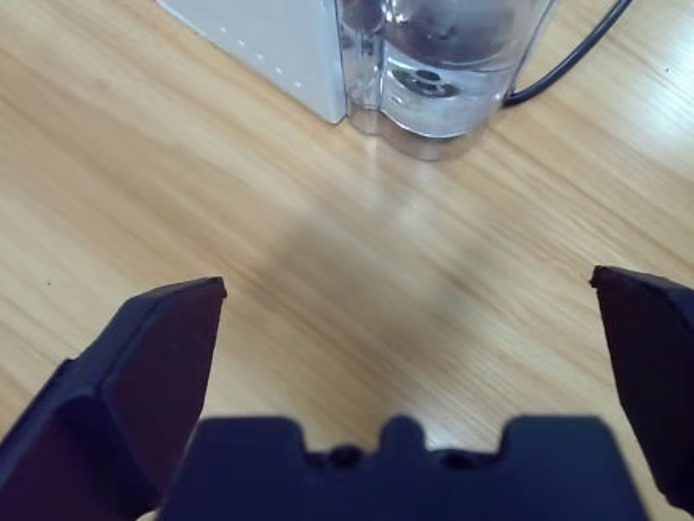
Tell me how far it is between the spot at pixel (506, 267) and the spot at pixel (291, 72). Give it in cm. ~14.6 cm
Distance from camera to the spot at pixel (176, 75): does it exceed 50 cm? No
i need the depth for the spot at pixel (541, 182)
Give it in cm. ~25.6 cm
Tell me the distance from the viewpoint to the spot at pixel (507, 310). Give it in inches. ~9.5 in
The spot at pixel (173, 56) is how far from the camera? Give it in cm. ~28.5 cm
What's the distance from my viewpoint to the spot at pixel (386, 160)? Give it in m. ~0.264 m
